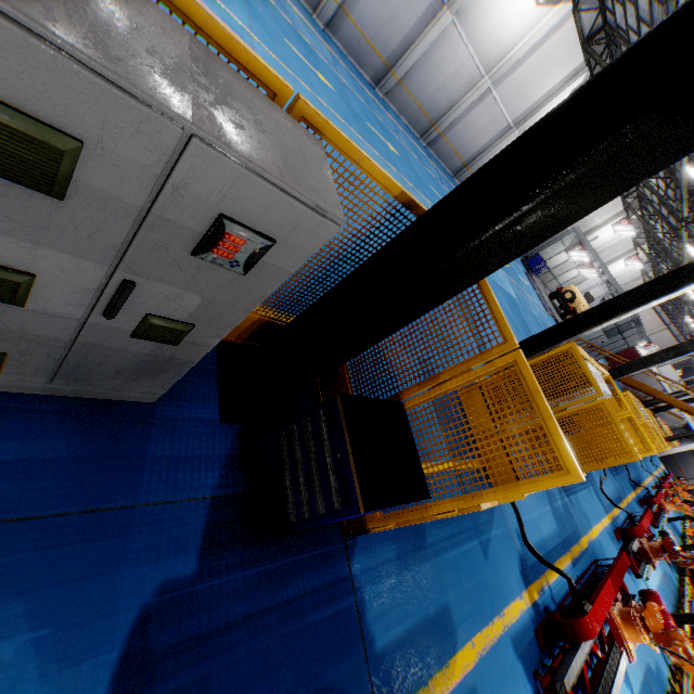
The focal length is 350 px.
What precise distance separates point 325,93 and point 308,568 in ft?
39.4

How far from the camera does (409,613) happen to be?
3.62 m

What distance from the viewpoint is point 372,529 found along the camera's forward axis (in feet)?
10.6

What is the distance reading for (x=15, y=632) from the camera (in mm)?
1766

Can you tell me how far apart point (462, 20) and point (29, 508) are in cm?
2125

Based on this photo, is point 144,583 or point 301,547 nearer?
point 144,583

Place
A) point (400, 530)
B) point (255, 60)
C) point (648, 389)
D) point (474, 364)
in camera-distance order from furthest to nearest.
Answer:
point (648, 389) → point (400, 530) → point (474, 364) → point (255, 60)

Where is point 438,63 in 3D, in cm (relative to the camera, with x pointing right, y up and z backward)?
(434, 1345, -1645)

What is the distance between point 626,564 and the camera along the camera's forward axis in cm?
794

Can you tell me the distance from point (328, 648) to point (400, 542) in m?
1.41

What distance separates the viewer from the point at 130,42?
102 cm

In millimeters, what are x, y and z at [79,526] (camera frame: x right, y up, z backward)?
(-1632, -1096, -2119)

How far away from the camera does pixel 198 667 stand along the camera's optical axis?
2215 millimetres

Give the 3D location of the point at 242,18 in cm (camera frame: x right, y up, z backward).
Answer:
(-248, 777, -822)

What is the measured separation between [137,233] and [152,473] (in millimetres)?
1912

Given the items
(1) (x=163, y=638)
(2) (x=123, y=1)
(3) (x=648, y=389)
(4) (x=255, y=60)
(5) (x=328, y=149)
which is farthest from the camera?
(3) (x=648, y=389)

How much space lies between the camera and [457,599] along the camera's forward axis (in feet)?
13.9

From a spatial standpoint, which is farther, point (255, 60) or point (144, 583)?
point (144, 583)

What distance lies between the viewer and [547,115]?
1784mm

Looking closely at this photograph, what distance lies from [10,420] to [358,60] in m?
19.2

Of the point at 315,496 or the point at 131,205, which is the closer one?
the point at 131,205

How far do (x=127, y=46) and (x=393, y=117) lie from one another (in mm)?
19070

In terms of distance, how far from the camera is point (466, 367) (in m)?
2.90
